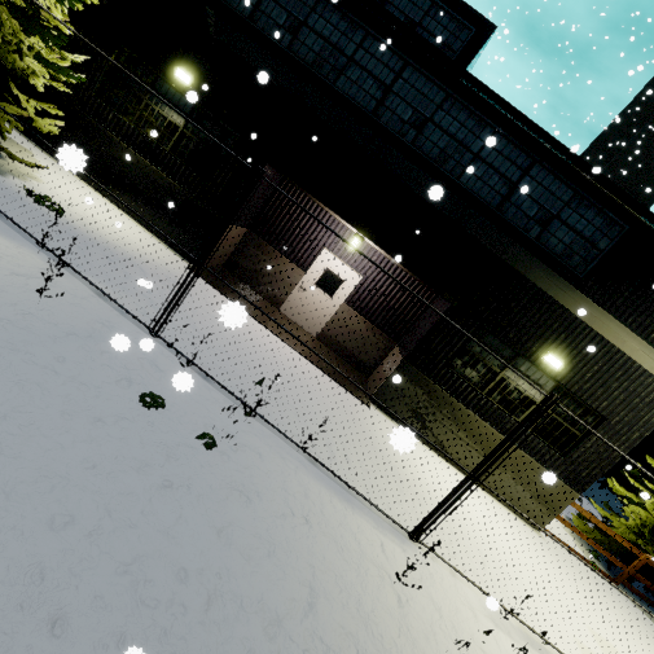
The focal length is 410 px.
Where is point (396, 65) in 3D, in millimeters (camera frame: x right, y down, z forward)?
(1643, -6314, 10345)

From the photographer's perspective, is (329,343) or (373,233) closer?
(373,233)

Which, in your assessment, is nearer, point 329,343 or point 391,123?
point 391,123

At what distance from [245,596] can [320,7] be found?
12.2 m

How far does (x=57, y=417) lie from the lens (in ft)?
12.8

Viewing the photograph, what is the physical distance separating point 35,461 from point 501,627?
22.1 feet

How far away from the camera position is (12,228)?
642 cm

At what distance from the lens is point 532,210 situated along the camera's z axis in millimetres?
10637

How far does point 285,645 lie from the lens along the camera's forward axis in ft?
11.6

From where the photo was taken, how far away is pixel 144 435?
4.49 meters

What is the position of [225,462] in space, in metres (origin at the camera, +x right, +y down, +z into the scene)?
(-1.29, 1.72, 5.09)

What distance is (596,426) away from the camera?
11.3 m

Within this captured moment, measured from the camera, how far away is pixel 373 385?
40.3 feet

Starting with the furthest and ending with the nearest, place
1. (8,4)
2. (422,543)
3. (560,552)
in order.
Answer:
(560,552) → (8,4) → (422,543)

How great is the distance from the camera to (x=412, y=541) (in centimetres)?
660

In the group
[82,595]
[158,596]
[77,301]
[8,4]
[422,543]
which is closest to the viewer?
[82,595]

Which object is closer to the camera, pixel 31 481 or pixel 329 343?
pixel 31 481

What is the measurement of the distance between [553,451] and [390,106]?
9875 mm

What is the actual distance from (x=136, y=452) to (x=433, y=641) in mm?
4119

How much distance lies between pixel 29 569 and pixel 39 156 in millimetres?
11482

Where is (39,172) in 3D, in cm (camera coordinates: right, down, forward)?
(-686, -365, 948)

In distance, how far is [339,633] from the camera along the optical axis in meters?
4.05

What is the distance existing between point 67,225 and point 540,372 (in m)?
11.7
